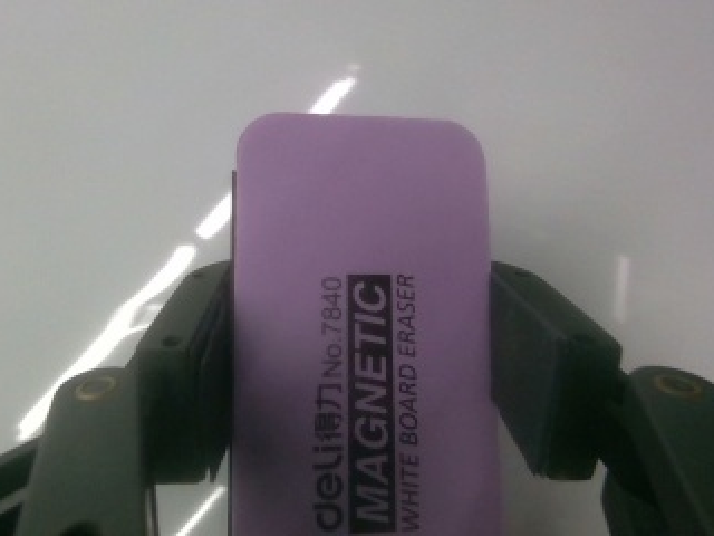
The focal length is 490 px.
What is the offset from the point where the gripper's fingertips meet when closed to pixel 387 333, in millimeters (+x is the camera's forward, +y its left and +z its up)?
(-26, -7, -4)

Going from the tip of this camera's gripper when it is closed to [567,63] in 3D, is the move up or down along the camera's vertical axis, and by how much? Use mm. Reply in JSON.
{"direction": "up", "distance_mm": 64}

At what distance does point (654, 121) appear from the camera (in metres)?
0.141

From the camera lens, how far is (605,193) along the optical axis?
136mm

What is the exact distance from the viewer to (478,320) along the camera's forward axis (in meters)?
0.091

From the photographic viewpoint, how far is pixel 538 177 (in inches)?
5.24

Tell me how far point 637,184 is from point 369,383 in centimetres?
9.9

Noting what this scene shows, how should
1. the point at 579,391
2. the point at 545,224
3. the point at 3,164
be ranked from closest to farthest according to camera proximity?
1. the point at 579,391
2. the point at 545,224
3. the point at 3,164

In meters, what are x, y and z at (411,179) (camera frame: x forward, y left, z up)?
(0.092, -0.010, 0.017)

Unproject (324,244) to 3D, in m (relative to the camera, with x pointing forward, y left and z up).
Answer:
(0.089, 0.006, 0.004)

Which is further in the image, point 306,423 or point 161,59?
point 161,59

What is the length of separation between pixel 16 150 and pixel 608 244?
0.194 m

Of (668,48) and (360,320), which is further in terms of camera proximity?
(668,48)

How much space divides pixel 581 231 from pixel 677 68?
0.188 feet

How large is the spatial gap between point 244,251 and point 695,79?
0.138m

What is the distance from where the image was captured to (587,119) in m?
0.138

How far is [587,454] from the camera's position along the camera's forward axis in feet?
0.240

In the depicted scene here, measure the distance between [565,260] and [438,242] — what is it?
56mm

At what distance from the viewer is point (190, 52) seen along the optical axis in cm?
17.8

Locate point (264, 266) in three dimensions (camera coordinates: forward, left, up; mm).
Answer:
(87, 17, 0)

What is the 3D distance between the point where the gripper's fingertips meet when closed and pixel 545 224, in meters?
0.057

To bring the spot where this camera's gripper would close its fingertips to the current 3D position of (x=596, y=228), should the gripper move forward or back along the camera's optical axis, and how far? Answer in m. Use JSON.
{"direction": "forward", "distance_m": 0.020}

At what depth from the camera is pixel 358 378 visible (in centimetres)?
8.7

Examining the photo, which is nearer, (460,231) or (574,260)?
(460,231)

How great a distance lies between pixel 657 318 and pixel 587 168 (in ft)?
0.141

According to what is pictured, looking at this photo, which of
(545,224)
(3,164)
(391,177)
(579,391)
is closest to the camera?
(579,391)

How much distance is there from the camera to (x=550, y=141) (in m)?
0.135
